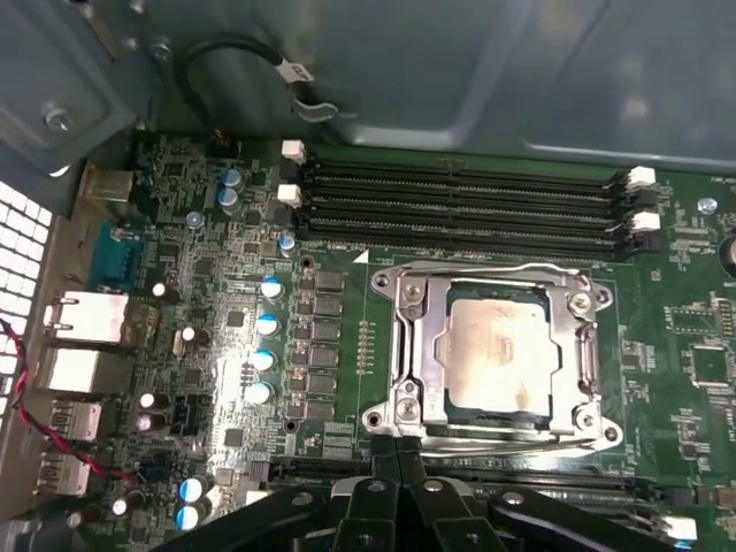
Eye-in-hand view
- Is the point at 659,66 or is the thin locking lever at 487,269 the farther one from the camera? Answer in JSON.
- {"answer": "thin locking lever at 487,269"}
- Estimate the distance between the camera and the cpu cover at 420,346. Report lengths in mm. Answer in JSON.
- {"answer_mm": 180}
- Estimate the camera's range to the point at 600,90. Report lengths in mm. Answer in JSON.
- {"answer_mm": 165}
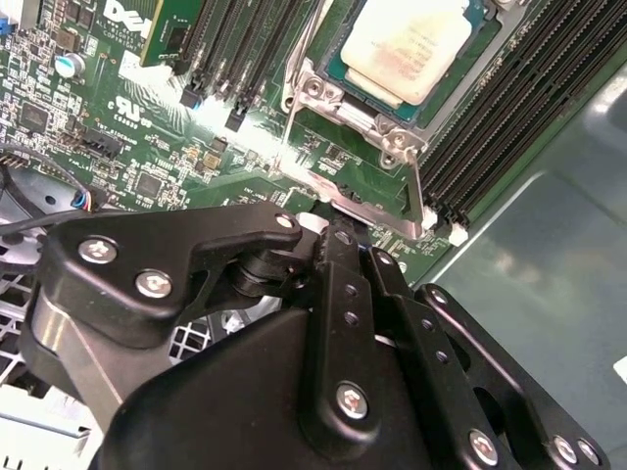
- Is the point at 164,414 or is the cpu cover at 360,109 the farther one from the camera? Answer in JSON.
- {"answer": "cpu cover at 360,109"}
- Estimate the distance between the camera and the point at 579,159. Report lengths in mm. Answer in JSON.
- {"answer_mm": 172}
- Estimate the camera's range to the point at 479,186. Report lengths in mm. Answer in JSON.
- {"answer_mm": 199}
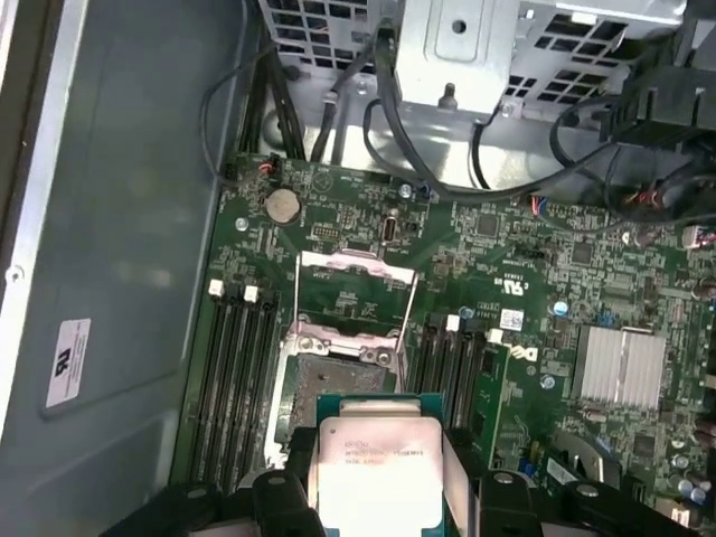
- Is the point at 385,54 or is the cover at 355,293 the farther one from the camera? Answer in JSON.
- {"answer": "cover at 355,293"}
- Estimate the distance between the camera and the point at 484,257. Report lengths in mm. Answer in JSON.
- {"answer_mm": 265}
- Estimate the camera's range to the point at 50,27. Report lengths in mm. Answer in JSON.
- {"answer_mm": 122}
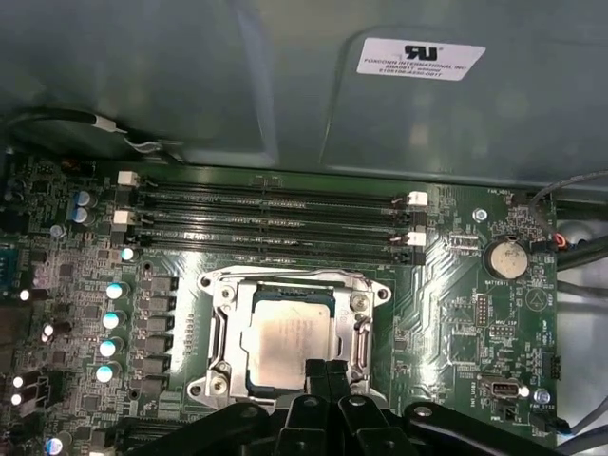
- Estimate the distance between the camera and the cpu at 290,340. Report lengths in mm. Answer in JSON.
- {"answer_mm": 190}
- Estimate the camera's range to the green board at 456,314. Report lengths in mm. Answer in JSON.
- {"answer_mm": 201}
